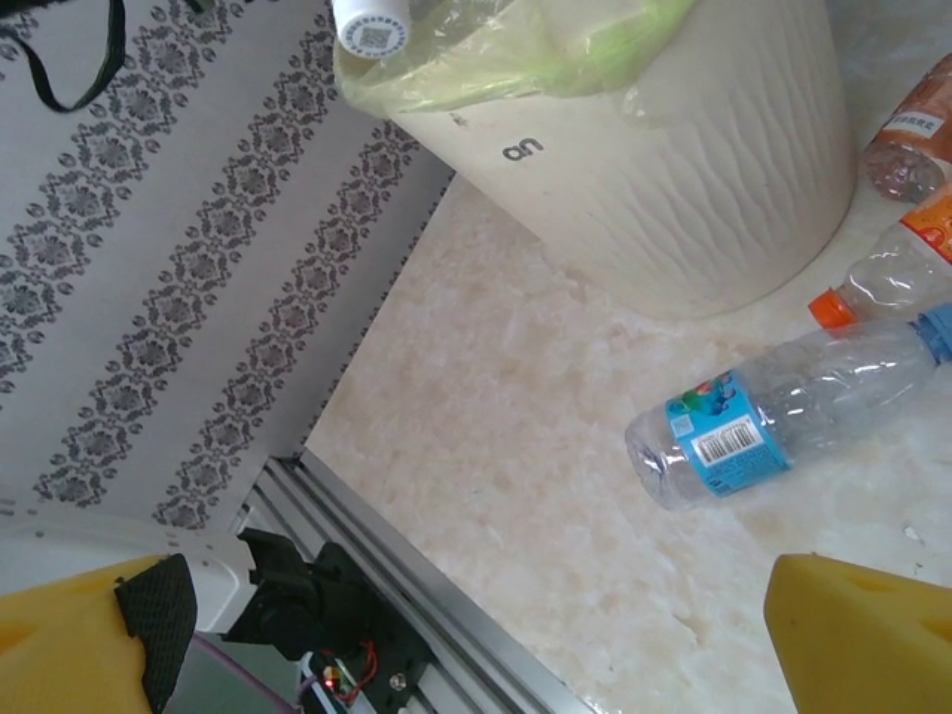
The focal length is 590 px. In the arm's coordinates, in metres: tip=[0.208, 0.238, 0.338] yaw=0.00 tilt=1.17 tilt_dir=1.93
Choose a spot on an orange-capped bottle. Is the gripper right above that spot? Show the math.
Orange-capped bottle: at (878, 283)
Where the gripper would land: (880, 696)
Gap right in the picture ≈ 0.079 m
Gap up in the picture ≈ 0.211 m
Picture right, in the arm's axes = (cos(yaw), sin(yaw)) = (cos(0.00), sin(0.00)) = (1.000, 0.000)
Picture up, in the arm's axes = (-sin(yaw), cos(yaw)) = (0.000, 1.000)
Move = gap right × picture right + gap up × picture up = 0.079 × (1.000, 0.000) + 0.211 × (0.000, 1.000) = (0.079, 0.211) m
New position = tip + move = (0.208, 0.238) + (0.079, 0.211) = (0.287, 0.449) m
Length of the move = √(0.079² + 0.211²) = 0.225 m
Lined up (within 0.02 m)? 0.225 ≥ 0.02, so no
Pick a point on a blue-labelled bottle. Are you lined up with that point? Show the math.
Blue-labelled bottle: at (774, 417)
Where the gripper would land: (880, 696)
Gap right in the picture ≈ 0.004 m
Gap up in the picture ≈ 0.137 m
Picture right, in the arm's axes = (cos(yaw), sin(yaw)) = (cos(0.00), sin(0.00)) = (1.000, 0.000)
Picture up, in the arm's axes = (-sin(yaw), cos(yaw)) = (0.000, 1.000)
Move = gap right × picture right + gap up × picture up = 0.004 × (1.000, 0.000) + 0.137 × (0.000, 1.000) = (0.004, 0.137) m
New position = tip + move = (0.208, 0.238) + (0.004, 0.137) = (0.212, 0.375) m
Length of the move = √(0.004² + 0.137²) = 0.137 m
Lined up (within 0.02 m)? 0.137 ≥ 0.02, so no
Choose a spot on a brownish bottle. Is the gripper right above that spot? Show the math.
Brownish bottle: at (911, 142)
Where the gripper would land: (880, 696)
Gap right in the picture ≈ 0.125 m
Gap up in the picture ≈ 0.281 m
Picture right, in the arm's axes = (cos(yaw), sin(yaw)) = (cos(0.00), sin(0.00)) = (1.000, 0.000)
Picture up, in the arm's axes = (-sin(yaw), cos(yaw)) = (0.000, 1.000)
Move = gap right × picture right + gap up × picture up = 0.125 × (1.000, 0.000) + 0.281 × (0.000, 1.000) = (0.125, 0.281) m
New position = tip + move = (0.208, 0.238) + (0.125, 0.281) = (0.333, 0.519) m
Length of the move = √(0.125² + 0.281²) = 0.308 m
Lined up (within 0.02 m)? 0.308 ≥ 0.02, so no
